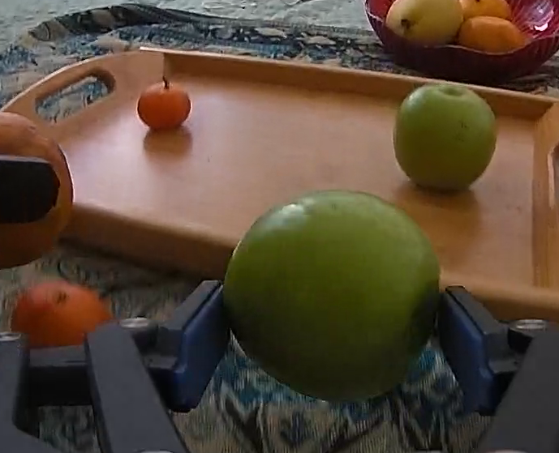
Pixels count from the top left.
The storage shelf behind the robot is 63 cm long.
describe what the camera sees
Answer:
A gripper is around a green fruit in front of a wooden tray with more fruit on it, on a patterned cloth with a red bowl of fruit behind.
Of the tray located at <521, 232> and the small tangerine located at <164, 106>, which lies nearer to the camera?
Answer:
The tray
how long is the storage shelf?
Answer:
63 cm
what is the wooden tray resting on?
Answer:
The tray is on a patterned cloth.
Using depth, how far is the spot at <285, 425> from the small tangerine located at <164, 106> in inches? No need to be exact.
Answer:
10 in
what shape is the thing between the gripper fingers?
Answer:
roundish, like a ball
